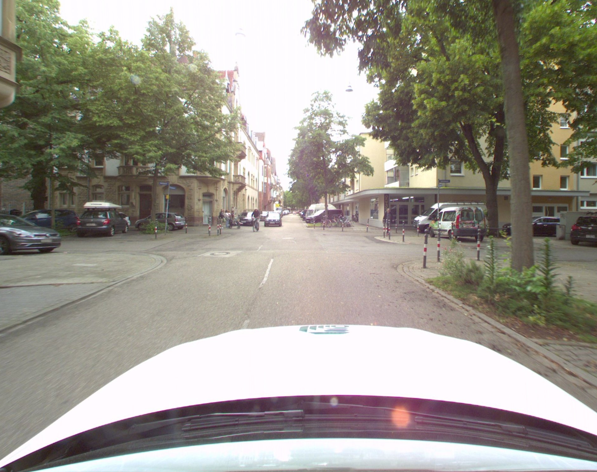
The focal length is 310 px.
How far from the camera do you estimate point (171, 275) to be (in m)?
7.57

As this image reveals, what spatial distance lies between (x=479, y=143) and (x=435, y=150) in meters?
13.8

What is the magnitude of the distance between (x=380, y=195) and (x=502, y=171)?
966 cm

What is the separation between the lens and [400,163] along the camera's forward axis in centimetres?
1724

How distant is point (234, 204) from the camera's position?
35.9 m

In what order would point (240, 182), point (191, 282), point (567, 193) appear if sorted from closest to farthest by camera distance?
point (191, 282)
point (567, 193)
point (240, 182)

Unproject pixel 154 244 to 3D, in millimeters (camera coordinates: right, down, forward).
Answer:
(-6422, 308, 14442)

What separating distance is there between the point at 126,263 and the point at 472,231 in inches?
573

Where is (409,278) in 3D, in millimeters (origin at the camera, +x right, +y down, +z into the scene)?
(2492, 913, 6763)

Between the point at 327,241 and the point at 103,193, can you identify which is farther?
the point at 103,193

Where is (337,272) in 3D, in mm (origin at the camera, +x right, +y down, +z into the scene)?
(947, 830, 7359)

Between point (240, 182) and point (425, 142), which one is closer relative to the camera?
point (425, 142)

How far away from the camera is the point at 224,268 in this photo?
820cm

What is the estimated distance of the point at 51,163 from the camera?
1756cm

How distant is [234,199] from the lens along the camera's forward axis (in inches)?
1412

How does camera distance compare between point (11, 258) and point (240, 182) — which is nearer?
point (11, 258)

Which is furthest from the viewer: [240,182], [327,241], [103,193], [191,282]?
[240,182]

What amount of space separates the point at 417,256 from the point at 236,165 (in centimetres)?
2957

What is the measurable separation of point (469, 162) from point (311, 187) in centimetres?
3918

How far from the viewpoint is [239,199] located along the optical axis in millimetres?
38265

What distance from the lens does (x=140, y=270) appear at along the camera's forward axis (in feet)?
27.5

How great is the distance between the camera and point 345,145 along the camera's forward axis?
28.4 metres

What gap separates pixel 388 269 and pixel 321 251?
3.56 meters
